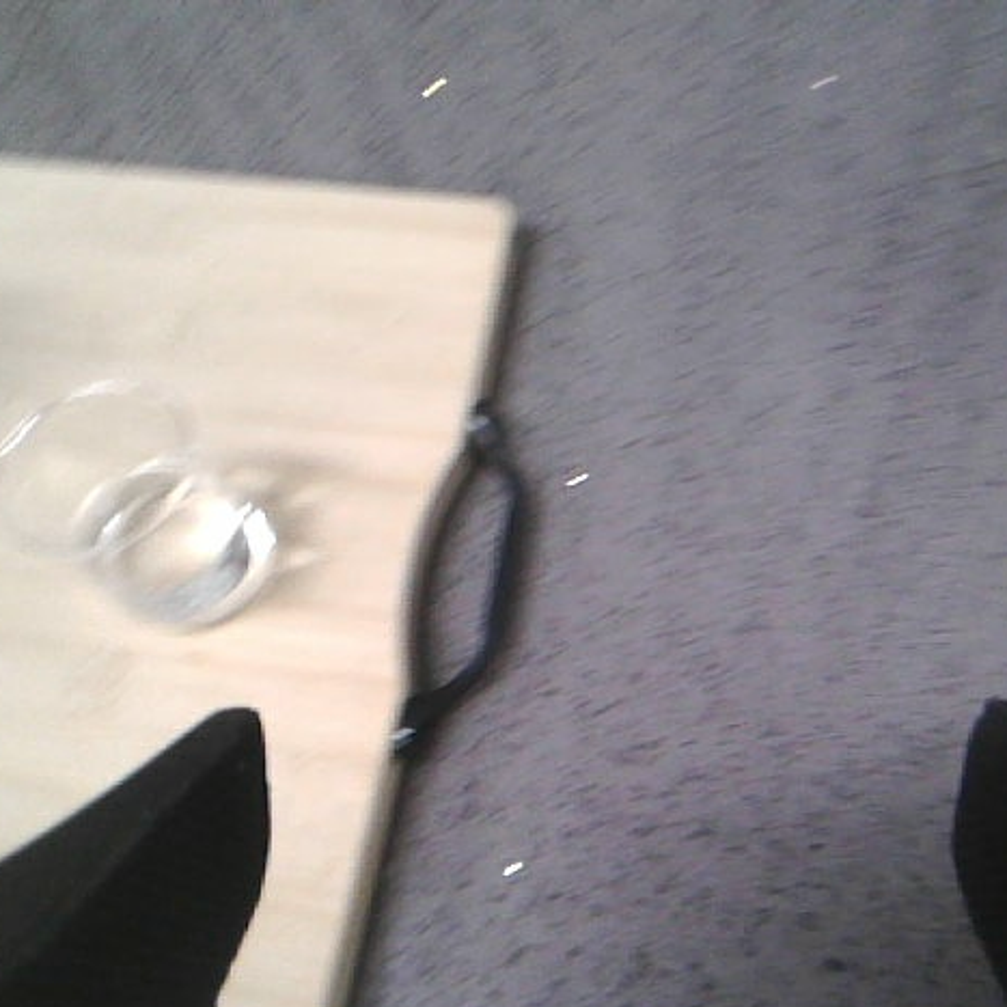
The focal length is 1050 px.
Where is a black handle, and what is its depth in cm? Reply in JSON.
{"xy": [430, 706], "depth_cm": 28.8}
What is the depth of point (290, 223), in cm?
36.6
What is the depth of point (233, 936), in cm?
10.5
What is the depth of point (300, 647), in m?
0.29
